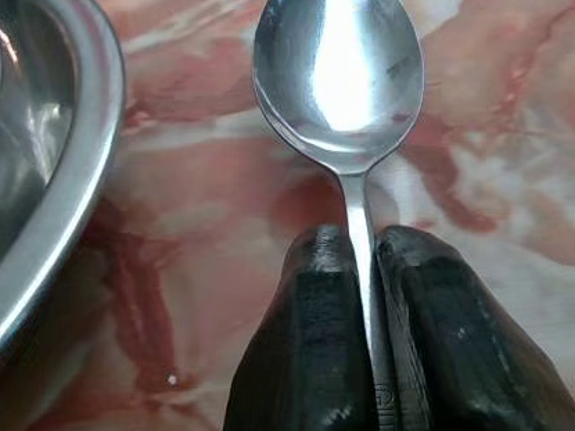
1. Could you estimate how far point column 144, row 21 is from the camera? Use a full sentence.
The camera is separated from point column 144, row 21 by 7.3 inches.
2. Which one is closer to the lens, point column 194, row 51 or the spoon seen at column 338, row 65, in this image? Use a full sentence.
Of point column 194, row 51 and the spoon seen at column 338, row 65, the lower depth value goes to the spoon seen at column 338, row 65.
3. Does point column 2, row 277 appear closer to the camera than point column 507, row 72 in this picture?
Yes
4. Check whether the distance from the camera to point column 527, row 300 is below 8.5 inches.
Yes
